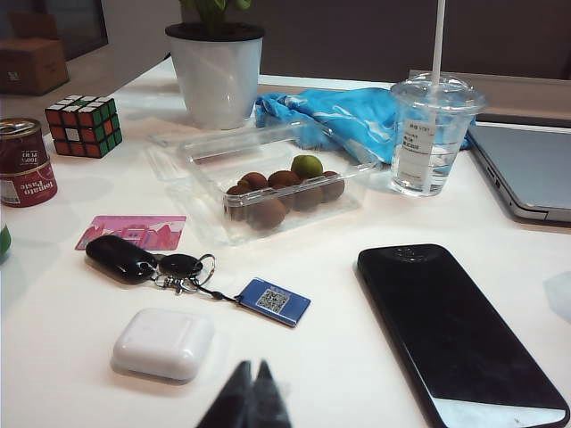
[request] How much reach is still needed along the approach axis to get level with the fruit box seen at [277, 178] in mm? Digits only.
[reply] 318
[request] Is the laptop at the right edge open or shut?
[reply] Shut
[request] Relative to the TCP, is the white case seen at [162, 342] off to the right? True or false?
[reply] false
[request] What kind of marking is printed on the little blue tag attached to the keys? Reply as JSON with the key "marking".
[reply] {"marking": "QR code"}
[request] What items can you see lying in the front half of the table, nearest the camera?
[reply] Phone, white earbuds case, keys with fobs, blue tag, pink card
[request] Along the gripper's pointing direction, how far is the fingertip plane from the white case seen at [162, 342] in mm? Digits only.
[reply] 113
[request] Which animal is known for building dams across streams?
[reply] The beaver
